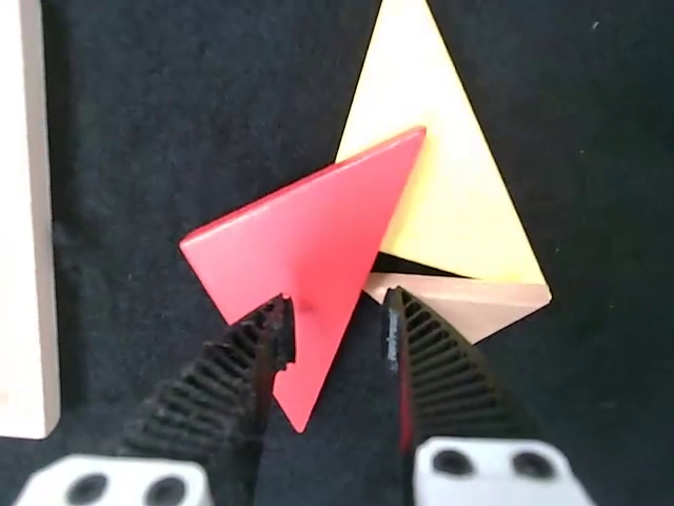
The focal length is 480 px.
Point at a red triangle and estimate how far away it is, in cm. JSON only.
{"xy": [305, 242], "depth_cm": 12.6}
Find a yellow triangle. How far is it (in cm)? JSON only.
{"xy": [455, 224], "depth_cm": 13.1}
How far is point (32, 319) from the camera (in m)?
0.134
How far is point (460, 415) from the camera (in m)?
0.087
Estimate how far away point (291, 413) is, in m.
0.143
